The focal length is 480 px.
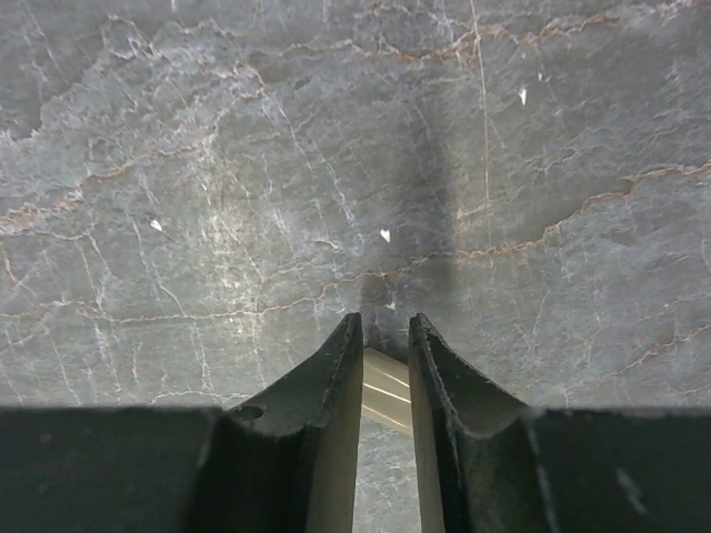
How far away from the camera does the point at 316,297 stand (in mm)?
159

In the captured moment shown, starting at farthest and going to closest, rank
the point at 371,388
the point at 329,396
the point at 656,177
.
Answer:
1. the point at 371,388
2. the point at 656,177
3. the point at 329,396

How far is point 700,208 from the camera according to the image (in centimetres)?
14.2

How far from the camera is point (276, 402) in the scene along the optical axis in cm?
8.1

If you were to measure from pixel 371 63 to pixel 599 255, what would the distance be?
0.303 ft

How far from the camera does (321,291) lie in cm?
15.9

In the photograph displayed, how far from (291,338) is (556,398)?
9.5 cm

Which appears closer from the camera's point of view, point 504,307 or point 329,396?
point 329,396

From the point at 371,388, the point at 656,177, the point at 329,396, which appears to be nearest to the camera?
the point at 329,396

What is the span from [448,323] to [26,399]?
153 mm

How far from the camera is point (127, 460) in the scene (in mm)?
33

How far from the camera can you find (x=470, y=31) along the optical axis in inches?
5.18

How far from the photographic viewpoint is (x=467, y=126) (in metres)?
0.14

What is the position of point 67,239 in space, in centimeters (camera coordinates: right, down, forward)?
(-9.1, -0.9, 15.9)

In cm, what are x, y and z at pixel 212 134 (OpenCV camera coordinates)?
(-4.2, -3.9, 14.6)

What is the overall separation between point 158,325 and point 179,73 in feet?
0.27

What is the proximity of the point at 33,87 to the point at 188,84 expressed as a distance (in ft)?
0.15

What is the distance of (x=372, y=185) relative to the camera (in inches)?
5.78

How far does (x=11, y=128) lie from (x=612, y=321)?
0.20m

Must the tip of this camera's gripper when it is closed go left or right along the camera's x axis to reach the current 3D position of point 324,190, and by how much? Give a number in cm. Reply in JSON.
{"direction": "left", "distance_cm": 1.9}

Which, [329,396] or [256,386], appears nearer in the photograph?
[329,396]

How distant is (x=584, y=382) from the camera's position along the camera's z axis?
16.3 cm

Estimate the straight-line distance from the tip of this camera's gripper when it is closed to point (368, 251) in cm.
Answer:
2.3

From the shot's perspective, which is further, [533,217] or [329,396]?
[533,217]

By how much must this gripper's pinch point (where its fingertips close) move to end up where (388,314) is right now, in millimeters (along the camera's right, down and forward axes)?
(2, -1, 11)

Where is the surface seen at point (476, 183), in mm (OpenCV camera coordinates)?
(37, -25, 144)

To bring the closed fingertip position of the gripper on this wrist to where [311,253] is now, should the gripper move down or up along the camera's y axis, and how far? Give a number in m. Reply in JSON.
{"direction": "up", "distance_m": 0.021}
